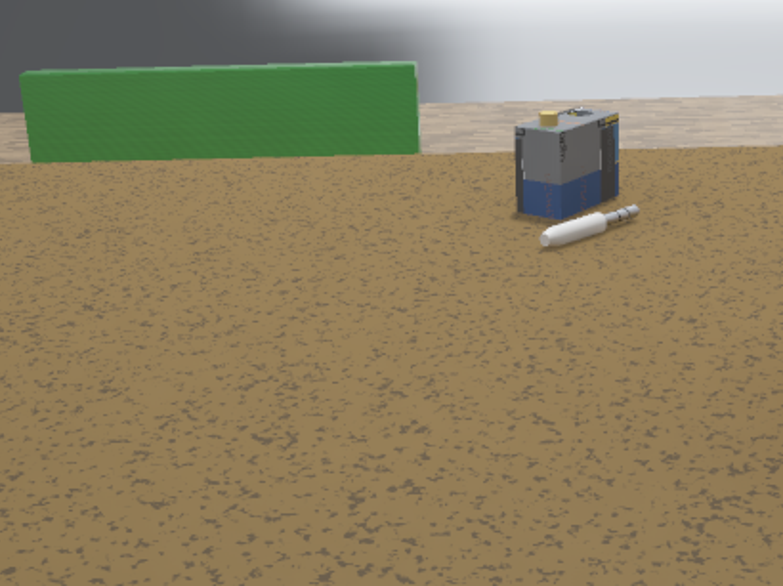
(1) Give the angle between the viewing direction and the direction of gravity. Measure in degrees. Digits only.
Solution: 71
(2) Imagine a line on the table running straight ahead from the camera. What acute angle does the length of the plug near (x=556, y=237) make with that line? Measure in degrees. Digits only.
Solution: 52
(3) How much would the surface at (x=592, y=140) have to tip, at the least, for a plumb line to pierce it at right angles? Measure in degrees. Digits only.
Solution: 90
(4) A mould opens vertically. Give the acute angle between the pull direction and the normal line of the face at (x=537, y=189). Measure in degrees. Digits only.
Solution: 90
